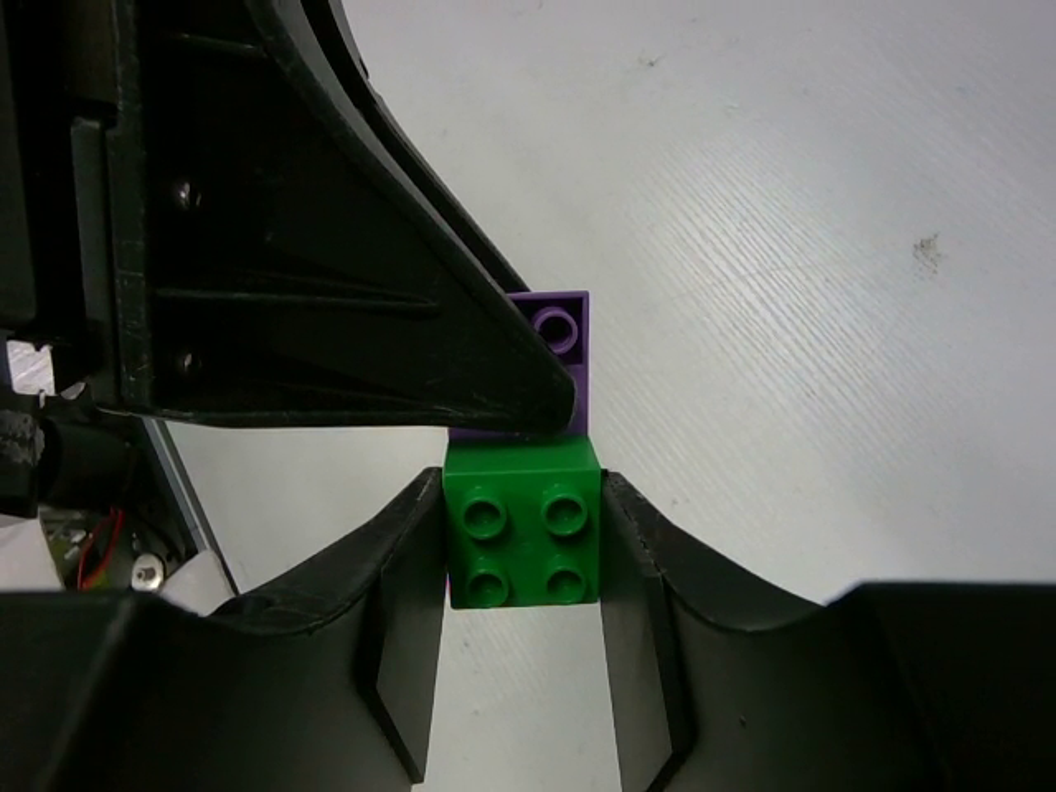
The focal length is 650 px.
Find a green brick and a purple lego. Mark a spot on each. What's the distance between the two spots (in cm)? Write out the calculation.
Green brick: at (522, 499), depth ≈ 12.8 cm
Purple lego: at (558, 314), depth ≈ 13.6 cm
Gap in the image plane ≈ 3.8 cm
Depth gap = 13.6 - 12.8 = 0.8 cm
Total distance = sqrt(gap in the image plane^2 + depth gap^2) = sqrt(3.8^2 + 0.8^2) = 3.9 cm
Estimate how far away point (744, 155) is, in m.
0.358
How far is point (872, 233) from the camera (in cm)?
32.7
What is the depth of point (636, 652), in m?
0.086
